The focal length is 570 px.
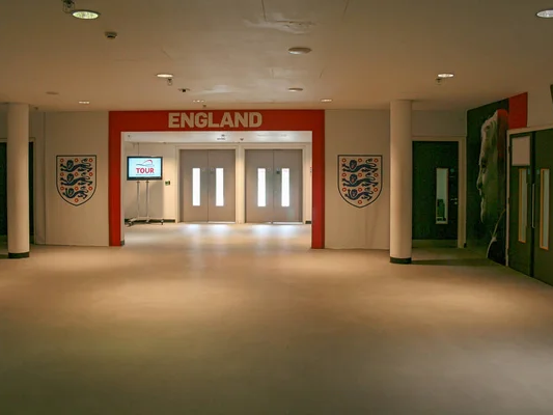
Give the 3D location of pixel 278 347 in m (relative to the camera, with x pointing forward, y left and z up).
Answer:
(4.74, -0.02, -1.16)

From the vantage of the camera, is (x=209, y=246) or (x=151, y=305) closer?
(x=151, y=305)

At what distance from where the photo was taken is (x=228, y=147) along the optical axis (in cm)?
1660

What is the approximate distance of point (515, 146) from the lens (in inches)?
333

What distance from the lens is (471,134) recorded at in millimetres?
10460

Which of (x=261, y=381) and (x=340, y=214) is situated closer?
(x=261, y=381)

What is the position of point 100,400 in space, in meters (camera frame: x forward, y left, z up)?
(3.62, 1.11, -1.22)

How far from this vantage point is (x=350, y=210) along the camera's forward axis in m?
10.9

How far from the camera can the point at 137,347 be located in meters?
4.75

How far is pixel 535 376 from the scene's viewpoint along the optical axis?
403 cm

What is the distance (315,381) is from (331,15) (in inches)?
110

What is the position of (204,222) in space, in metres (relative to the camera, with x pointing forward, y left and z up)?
(16.85, 2.11, -0.44)

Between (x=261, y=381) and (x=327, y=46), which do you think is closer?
(x=261, y=381)

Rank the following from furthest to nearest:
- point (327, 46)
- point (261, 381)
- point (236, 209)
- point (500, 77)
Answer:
point (236, 209)
point (500, 77)
point (327, 46)
point (261, 381)

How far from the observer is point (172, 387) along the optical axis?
3.85m

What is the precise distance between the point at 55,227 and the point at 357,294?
287 inches

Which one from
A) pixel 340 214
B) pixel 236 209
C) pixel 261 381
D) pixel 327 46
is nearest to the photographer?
pixel 261 381

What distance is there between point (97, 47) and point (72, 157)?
631 cm

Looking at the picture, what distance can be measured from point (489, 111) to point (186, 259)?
5.66m

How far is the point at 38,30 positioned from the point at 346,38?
2.73m

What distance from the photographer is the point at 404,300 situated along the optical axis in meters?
6.48

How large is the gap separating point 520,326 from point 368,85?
13.0 feet

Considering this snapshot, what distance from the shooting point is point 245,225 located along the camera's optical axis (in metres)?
16.0
